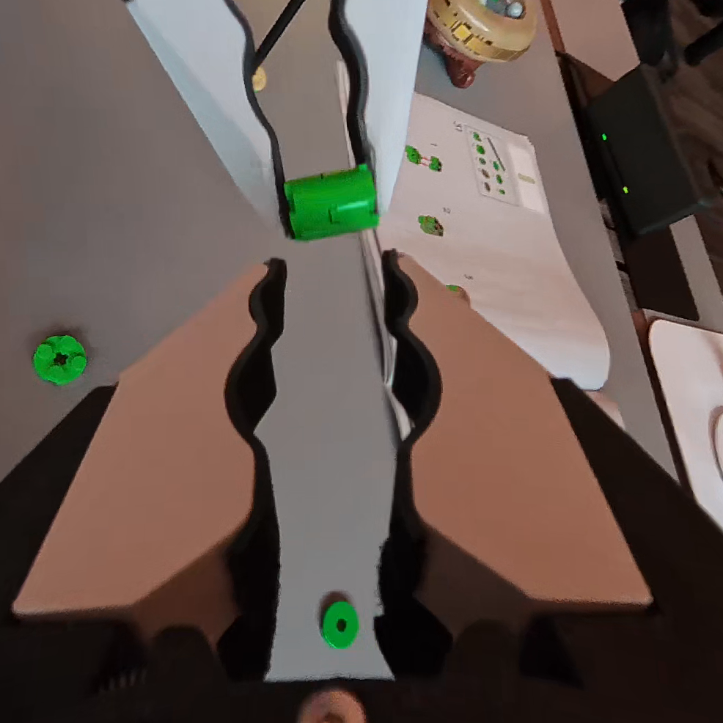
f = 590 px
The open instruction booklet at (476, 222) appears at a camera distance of 366mm.
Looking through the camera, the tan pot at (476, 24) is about 345mm away.
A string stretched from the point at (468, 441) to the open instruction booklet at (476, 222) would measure 302mm.
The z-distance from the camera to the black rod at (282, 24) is 231mm.
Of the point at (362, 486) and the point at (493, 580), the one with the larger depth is the point at (362, 486).
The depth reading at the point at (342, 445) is 258mm.
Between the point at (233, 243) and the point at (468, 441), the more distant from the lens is the point at (233, 243).
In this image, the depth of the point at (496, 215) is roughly 382mm.
